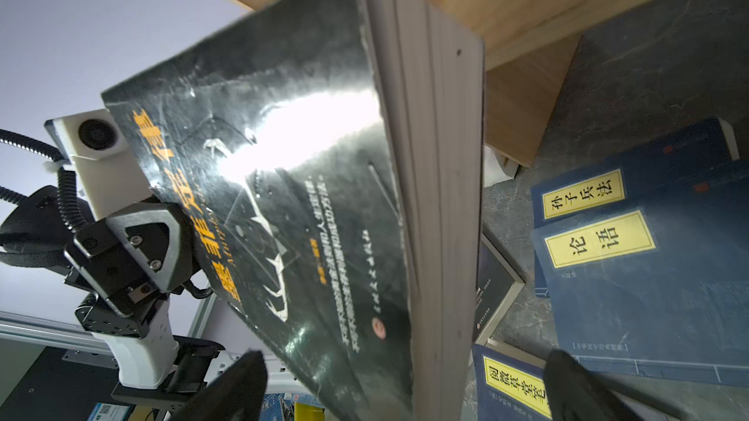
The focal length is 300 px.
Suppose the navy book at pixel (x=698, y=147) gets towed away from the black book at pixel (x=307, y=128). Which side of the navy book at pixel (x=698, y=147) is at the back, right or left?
left

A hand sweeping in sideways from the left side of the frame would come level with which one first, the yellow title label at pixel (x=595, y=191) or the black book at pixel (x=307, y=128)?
the black book

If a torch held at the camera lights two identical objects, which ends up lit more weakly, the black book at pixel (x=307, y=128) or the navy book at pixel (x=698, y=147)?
the navy book

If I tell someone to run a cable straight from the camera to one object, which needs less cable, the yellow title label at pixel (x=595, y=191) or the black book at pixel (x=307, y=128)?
the black book

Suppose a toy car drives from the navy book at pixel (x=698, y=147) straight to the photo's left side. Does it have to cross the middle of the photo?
yes

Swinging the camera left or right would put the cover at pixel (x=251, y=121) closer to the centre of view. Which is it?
left

